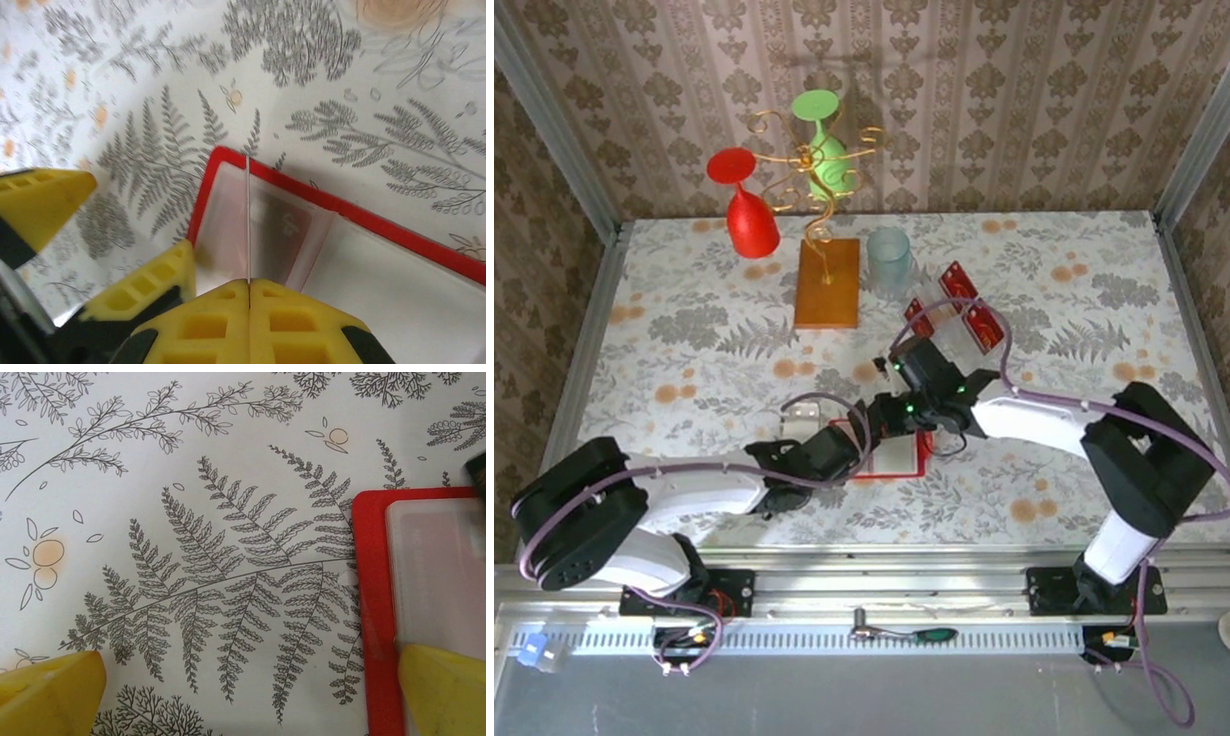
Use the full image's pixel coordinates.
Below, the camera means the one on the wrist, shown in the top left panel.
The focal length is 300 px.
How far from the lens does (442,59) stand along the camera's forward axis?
4.49 inches

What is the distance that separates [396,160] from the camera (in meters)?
0.122

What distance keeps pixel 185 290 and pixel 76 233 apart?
0.162 meters

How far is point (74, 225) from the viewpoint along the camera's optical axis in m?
0.250

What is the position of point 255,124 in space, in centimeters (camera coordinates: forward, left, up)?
(15.8, -0.5, 3.0)

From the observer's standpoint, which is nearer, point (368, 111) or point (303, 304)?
point (303, 304)

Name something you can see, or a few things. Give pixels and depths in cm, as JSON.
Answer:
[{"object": "thin credit card", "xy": [248, 220], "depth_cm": 15.1}]

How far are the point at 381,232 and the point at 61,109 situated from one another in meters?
0.275

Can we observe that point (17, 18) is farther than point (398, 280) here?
Yes

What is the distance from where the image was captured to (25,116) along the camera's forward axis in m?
0.298

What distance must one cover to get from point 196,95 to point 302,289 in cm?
12.4

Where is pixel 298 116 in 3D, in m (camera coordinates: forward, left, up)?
(0.145, -0.026, 0.032)

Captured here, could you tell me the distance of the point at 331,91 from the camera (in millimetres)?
137

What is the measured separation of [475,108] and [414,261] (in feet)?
0.202

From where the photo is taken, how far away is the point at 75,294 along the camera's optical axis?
0.250 metres

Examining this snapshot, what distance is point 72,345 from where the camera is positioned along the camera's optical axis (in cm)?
10.6

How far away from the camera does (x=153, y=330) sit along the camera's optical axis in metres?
0.063

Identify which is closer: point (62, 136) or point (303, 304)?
point (303, 304)
